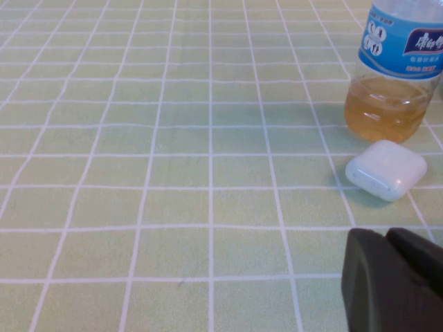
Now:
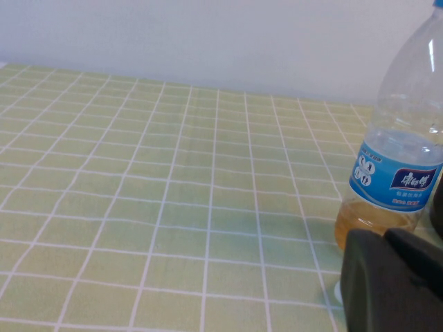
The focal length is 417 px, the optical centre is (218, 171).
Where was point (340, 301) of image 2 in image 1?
[352, 182]
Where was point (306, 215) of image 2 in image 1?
[313, 100]
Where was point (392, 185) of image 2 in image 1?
[406, 50]
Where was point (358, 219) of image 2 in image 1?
[369, 95]
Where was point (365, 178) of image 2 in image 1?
[376, 46]
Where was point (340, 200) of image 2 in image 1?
[349, 80]
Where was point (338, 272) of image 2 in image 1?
[348, 154]
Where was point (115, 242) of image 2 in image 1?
[114, 147]
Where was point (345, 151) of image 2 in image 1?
[354, 29]
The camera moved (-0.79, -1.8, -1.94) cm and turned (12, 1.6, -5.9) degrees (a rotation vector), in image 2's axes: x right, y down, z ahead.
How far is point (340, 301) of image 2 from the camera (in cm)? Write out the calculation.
In image 1: (352, 182)
Lens distortion: small
With the camera's turn undone = (352, 182) rotated by (-12, -1.6, 5.9) degrees = (337, 284)
Disparity in y = 284 − 301 = -17 px
Pixels from centre = 284 − 171 = 113 px
Depth = (focal length × move down − pixels from centre × move ahead) / disparity = (417 × (-1.8) − 113 × (-1.94)) / (-17) = (-750.6 − (-219.22)) / (-17) = -531.38 / (-17) = 31.3 cm
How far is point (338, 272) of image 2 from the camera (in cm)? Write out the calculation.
In image 1: (348, 154)
Lens distortion: small
With the camera's turn undone = (348, 154) rotated by (-12, -1.6, 5.9) degrees = (334, 255)
Disparity in y = 255 − 272 = -17 px
Pixels from centre = 255 − 171 = 84 px
Depth = (focal length × move down − pixels from centre × move ahead) / disparity = (417 × (-1.8) − 84 × (-1.94)) / (-17) = (-750.6 − (-162.96)) / (-17) = -587.64 / (-17) = 34.6 cm
